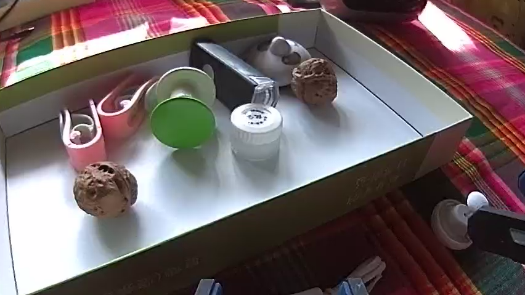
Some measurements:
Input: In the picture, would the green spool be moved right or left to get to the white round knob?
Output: right
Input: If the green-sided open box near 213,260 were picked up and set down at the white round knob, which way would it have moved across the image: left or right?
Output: right
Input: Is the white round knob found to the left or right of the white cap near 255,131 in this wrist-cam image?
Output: right
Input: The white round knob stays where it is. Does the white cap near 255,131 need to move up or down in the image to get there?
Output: down
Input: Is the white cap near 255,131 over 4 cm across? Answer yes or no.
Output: no
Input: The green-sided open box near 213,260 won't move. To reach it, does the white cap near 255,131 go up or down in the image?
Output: down
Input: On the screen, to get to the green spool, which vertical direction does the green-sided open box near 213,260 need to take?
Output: up
